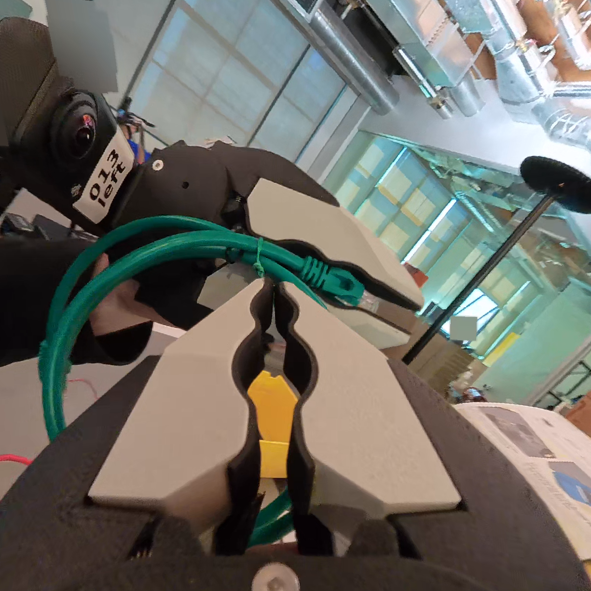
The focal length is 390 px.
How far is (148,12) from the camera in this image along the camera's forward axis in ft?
14.34

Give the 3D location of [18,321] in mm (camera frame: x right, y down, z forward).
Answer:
(-196, 19, 260)

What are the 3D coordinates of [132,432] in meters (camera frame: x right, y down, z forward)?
(-0.032, 0.027, 0.072)

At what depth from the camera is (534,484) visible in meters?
0.54

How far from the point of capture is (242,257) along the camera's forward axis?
0.16m

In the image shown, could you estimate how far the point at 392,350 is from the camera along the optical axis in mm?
3598

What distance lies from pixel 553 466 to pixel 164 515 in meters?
0.69

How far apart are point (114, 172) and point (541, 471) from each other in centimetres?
66.2

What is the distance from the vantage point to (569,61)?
326.4cm

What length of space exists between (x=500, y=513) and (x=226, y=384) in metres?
0.06

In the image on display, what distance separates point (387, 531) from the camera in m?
0.06

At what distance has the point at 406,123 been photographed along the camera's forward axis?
4.83 metres

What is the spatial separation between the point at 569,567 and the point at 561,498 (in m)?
0.61

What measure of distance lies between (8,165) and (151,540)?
0.13 meters

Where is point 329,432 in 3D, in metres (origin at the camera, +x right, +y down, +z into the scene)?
(0.006, 0.027, 0.074)

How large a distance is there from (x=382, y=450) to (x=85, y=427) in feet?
0.19

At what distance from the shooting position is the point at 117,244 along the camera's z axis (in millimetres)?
185

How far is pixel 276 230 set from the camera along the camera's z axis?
17.4 cm
